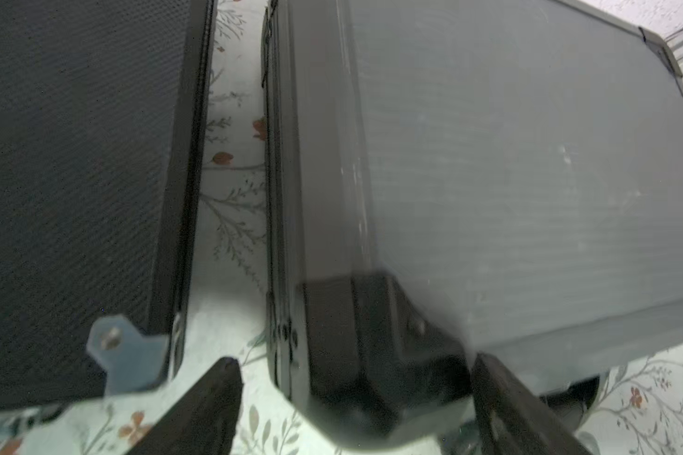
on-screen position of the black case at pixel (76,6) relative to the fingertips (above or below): above
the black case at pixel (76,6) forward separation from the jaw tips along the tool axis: 7.1 cm
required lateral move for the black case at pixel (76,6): left
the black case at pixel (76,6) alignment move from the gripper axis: 10.7 cm left, then 9.5 cm up
